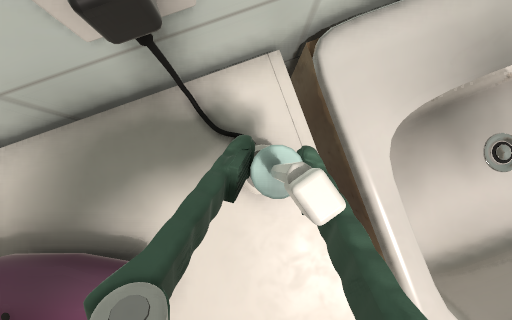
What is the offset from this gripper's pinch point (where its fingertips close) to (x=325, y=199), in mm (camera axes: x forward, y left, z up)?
(-115, -6, -9)

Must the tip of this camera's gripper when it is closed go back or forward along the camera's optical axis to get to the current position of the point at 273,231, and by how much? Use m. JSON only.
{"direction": "forward", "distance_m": 0.115}

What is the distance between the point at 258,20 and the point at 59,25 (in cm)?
15.9

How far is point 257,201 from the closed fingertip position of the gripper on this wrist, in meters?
0.13

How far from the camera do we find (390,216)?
275 mm

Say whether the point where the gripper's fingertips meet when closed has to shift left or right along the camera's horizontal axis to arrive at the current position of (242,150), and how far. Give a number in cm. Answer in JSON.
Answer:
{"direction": "left", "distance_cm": 2.0}

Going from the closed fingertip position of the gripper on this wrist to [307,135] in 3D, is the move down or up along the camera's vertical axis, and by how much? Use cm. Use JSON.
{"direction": "up", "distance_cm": 3.1}

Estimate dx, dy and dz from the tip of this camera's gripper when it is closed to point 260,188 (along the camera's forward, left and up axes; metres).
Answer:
(-0.049, 0.010, -0.014)

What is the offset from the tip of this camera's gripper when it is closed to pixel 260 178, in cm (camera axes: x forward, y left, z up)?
(-4.9, 1.0, -0.8)

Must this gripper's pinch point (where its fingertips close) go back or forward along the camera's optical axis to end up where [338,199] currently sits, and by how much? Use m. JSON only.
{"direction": "back", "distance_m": 0.114}

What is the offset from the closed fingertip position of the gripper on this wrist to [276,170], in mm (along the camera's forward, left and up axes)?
(-79, 4, -3)

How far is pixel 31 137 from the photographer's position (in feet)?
0.95

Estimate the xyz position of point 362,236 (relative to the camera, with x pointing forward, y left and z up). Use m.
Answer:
(0.106, -0.046, -0.033)

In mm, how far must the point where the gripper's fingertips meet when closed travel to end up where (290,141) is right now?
125

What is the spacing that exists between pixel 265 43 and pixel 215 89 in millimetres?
80

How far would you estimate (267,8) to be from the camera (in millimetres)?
226

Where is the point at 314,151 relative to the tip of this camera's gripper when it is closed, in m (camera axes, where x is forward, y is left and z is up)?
(-0.014, -0.027, 0.007)

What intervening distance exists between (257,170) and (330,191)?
0.07m

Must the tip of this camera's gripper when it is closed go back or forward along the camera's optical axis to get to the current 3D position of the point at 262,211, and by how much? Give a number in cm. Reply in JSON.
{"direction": "forward", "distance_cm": 11.5}

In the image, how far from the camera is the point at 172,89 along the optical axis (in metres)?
0.29
